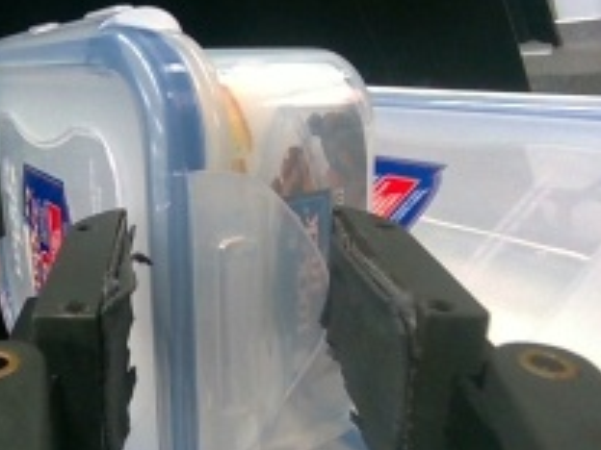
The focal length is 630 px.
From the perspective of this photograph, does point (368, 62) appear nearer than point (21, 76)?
No

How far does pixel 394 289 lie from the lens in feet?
0.27

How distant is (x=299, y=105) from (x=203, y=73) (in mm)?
19

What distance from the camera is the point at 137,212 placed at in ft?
0.33

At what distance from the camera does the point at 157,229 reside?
0.09m

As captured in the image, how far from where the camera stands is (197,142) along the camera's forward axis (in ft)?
0.30

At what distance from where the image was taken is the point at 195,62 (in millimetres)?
95

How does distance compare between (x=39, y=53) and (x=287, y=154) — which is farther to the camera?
(x=39, y=53)

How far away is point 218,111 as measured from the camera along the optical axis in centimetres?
9.4

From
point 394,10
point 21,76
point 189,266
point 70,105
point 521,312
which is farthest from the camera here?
point 394,10

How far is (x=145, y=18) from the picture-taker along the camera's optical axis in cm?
10.8

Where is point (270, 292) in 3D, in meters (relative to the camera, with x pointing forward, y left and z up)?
(0.105, 0.005, -0.011)

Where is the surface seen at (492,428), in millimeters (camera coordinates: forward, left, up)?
(70, -19, -21)

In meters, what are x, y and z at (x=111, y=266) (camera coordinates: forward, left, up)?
(0.082, 0.026, -0.006)

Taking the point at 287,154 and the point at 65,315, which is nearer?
the point at 65,315

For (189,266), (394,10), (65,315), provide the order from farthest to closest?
(394,10) → (189,266) → (65,315)

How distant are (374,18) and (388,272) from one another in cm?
144.8

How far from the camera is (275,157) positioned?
0.333ft

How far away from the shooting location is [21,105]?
0.16m

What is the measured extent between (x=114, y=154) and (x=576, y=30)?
6.582 ft

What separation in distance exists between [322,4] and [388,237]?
1429mm

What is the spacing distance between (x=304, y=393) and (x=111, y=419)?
5.7cm

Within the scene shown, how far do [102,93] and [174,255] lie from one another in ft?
0.12
